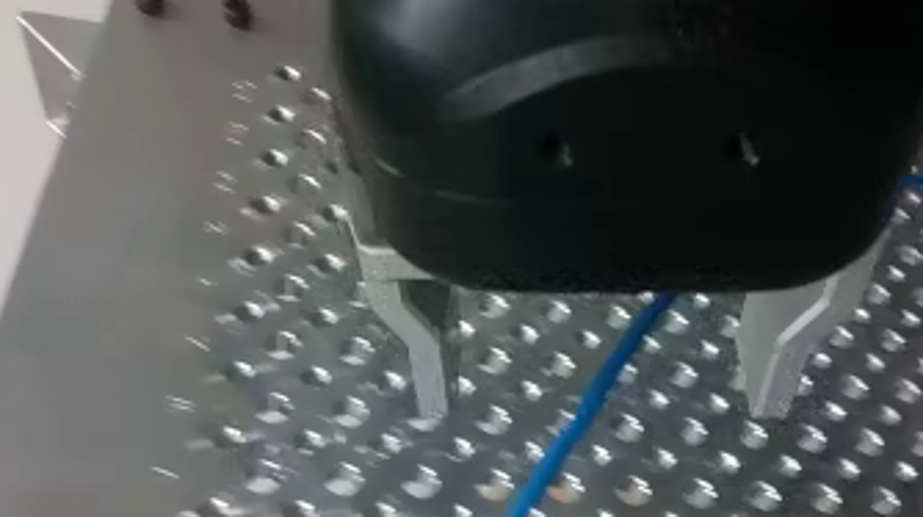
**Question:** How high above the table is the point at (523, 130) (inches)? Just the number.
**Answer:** 6.2

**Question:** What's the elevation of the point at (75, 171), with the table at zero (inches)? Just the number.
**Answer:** 0.0

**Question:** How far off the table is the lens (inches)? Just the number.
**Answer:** 8.3

